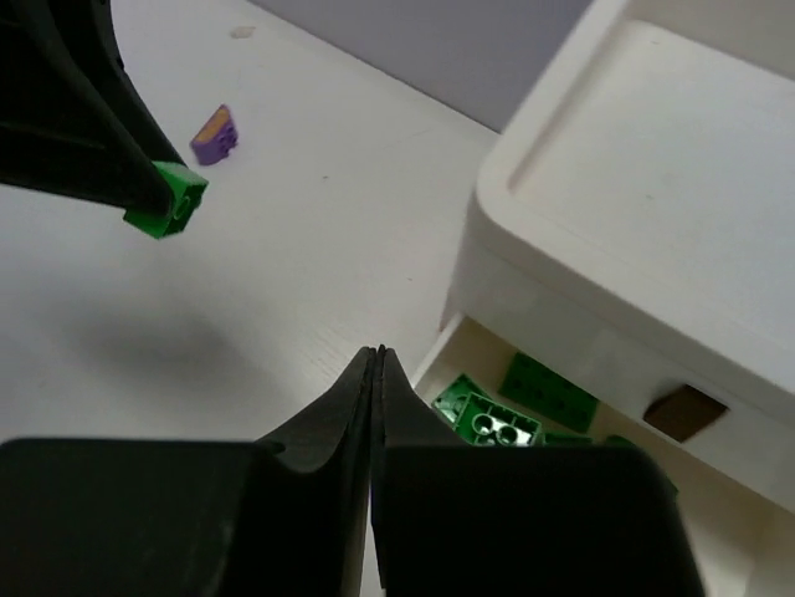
[request] For someone standing opposite the camera and facing it, is the small green brick at pixel (534,386) to their left or right of the purple lego at pixel (216,137)?
[reply] left
[request] If you scanned the image starting at its right edge, which would you reach last, the purple lego at pixel (216,137) or the small green brick at pixel (534,386)?
[reply] the purple lego
[request] Suppose the lens is sharp at the distance of the small green brick at pixel (534,386). Is the purple lego at pixel (216,137) blurry from being in front of the focus or behind the focus?
[reply] behind the focus
[request] If I flick the drawer at pixel (740,534) sideways toward whichever left-or-right border of the image is farthest, does it go left or right?
[reply] left
